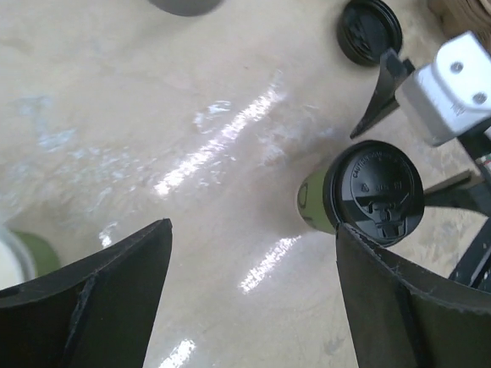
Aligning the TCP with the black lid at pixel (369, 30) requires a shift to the right.
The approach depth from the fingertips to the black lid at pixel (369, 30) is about 34 cm.
